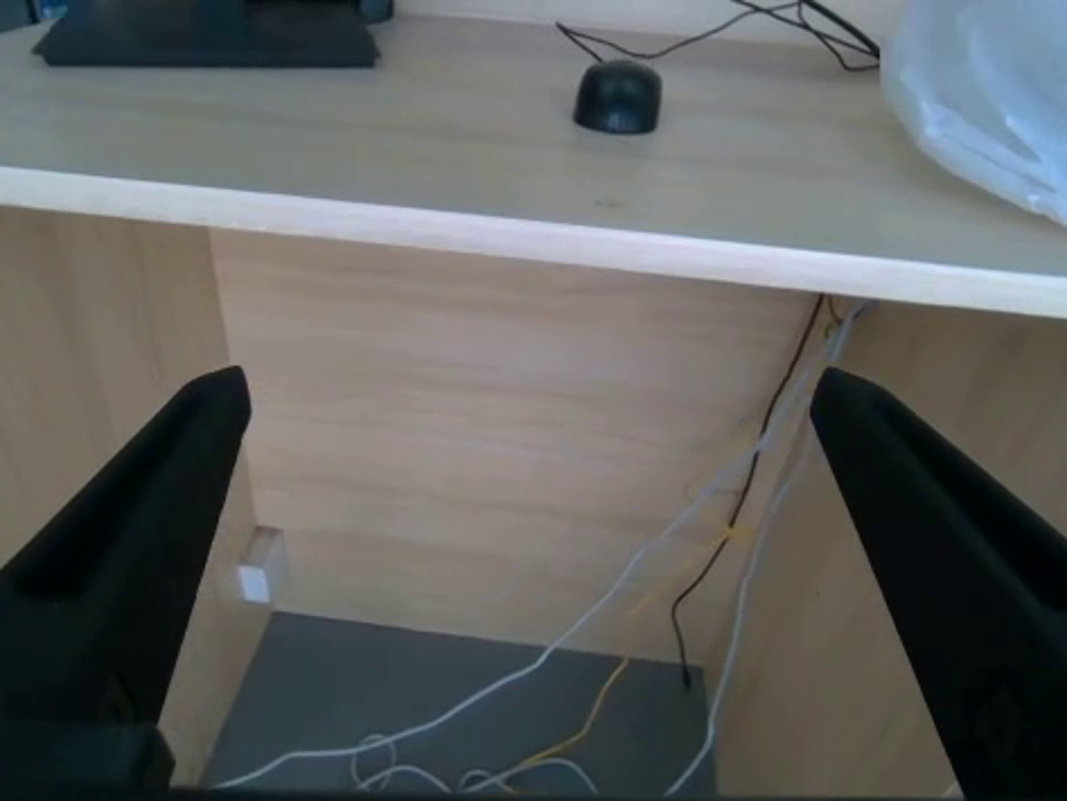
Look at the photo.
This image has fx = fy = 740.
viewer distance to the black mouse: 42.1 cm
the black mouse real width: 4.7 cm
